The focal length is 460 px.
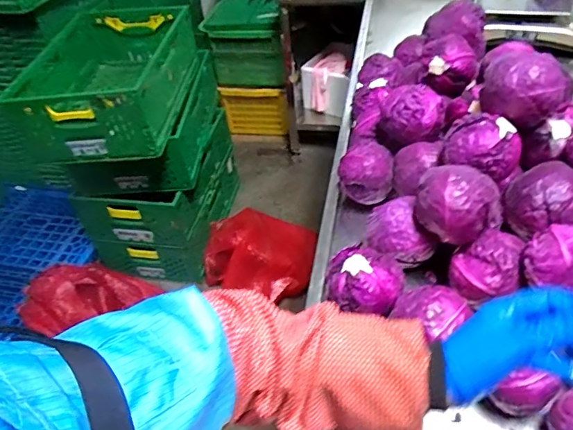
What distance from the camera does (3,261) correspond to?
166.9cm

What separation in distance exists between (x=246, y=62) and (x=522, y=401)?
1.835 metres

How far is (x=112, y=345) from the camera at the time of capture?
0.975 ft

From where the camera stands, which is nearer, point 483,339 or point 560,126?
point 483,339

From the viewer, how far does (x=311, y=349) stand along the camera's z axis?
1.240ft

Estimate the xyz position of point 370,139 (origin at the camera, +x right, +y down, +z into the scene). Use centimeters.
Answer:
(16.2, -14.6, 89.3)

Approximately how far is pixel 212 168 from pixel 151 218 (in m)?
0.317

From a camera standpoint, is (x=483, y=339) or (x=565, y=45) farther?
(x=565, y=45)

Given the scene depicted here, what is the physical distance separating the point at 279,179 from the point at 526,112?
5.248 ft

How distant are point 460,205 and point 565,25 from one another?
2.745 ft

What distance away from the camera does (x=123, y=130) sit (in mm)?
1224

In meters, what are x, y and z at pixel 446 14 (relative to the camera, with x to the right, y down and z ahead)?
(0.361, -0.454, 1.039)

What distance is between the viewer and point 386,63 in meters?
1.110

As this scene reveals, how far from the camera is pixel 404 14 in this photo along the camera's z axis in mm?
1524

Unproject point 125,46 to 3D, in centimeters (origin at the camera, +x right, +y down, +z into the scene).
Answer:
(-54.9, -57.5, 156.6)

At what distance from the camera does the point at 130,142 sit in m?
1.264

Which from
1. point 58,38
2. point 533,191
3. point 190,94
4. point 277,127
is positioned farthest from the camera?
point 277,127

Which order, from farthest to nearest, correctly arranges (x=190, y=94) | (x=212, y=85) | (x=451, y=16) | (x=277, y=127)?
(x=277, y=127) > (x=212, y=85) > (x=190, y=94) > (x=451, y=16)

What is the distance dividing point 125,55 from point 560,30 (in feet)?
4.361

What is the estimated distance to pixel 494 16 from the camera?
118.5 cm

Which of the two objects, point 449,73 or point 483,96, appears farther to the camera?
point 449,73

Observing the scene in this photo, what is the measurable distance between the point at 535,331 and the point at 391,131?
54.5 centimetres

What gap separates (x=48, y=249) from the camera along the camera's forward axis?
169.4 centimetres
